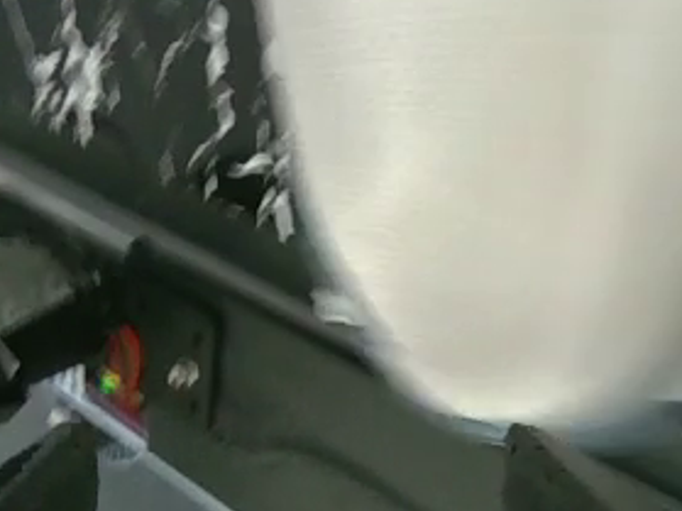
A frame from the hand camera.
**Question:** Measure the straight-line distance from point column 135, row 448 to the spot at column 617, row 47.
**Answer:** 414 mm

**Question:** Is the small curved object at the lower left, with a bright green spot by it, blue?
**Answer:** No, that curved object is red-orange.

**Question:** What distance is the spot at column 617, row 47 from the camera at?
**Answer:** 185 mm

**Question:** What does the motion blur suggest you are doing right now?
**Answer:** The camera seems to be moving close to a large pale object, but the exact task isn't clear.

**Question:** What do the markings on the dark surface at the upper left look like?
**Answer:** Irregular whitish streaks and flecks

